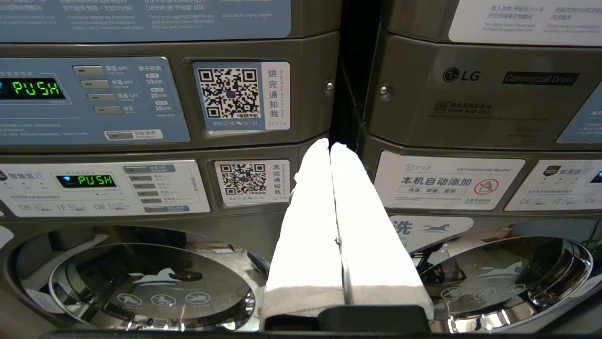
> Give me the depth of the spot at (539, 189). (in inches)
17.5 in
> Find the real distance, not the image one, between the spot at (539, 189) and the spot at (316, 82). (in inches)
14.4 in
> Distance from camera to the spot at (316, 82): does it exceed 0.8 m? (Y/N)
N
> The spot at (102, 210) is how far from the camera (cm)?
44.1 cm
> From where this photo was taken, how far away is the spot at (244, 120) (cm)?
35.8 cm
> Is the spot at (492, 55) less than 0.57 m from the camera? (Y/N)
Y
